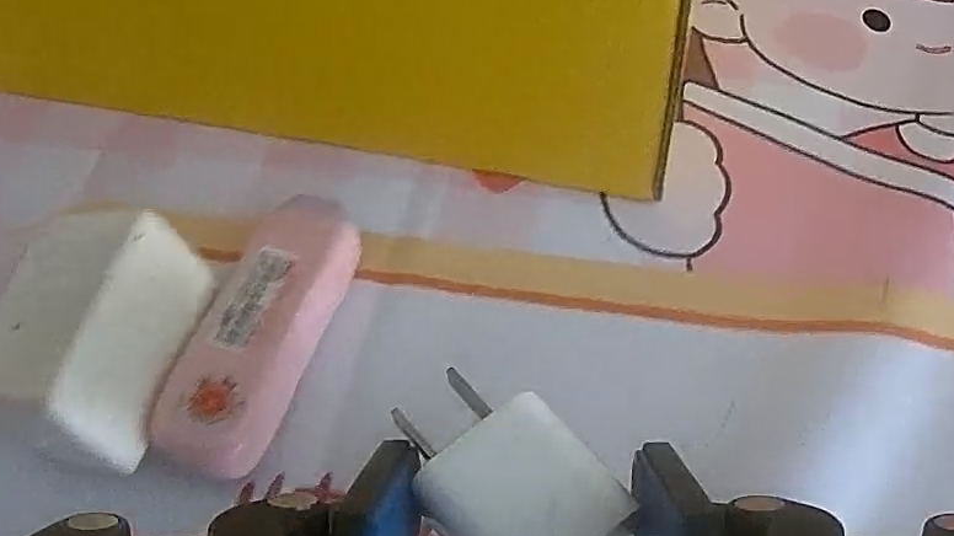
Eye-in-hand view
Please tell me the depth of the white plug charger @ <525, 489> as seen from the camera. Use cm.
14 cm
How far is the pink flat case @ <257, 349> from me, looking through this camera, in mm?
191 mm
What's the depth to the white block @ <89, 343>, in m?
0.17 m
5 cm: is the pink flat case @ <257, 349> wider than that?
no
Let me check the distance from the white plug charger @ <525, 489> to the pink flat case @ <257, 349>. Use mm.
81 mm
